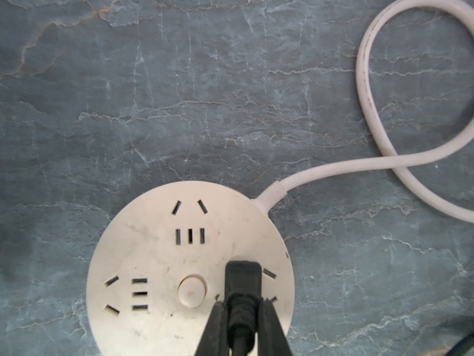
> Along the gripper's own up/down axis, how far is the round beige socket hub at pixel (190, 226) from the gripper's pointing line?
To line the gripper up with the round beige socket hub at pixel (190, 226) in its own frame, it must move 2.2 centimeters up.
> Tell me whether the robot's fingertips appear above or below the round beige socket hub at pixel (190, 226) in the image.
The robot's fingertips appear below the round beige socket hub at pixel (190, 226) in the image.
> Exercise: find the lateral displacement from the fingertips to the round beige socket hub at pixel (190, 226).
Relative to the jaws, the side-to-side position of the round beige socket hub at pixel (190, 226) is 2.8 centimeters left.
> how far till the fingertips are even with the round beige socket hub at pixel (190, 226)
The approach depth from the fingertips to the round beige socket hub at pixel (190, 226) is about 2.9 centimeters.
